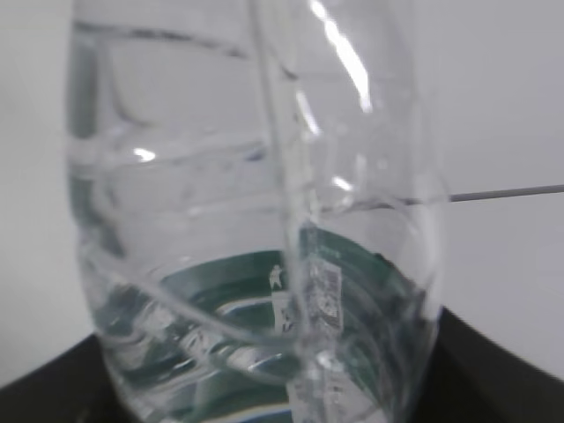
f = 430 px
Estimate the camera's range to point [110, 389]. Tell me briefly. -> It's roughly 6.5 cm from the lens.
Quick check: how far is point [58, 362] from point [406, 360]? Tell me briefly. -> Best guess: 6.3 cm.
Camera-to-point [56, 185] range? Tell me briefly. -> It's roughly 29.0 cm from the lens.
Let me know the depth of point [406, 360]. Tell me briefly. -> I'd say 8.4 cm.
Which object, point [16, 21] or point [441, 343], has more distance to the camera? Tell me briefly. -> Point [16, 21] is the farther one.
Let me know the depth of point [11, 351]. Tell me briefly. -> 23.3 cm or so.
